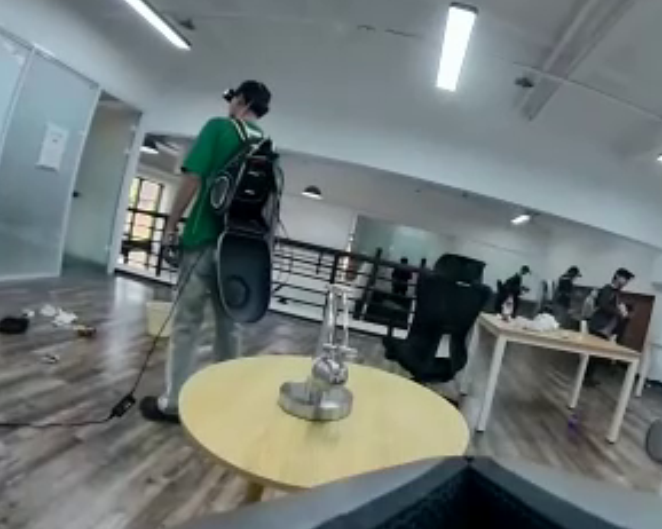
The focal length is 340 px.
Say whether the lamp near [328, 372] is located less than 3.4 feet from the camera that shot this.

Yes

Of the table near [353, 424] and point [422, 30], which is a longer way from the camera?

Point [422, 30]

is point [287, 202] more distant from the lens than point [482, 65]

Yes

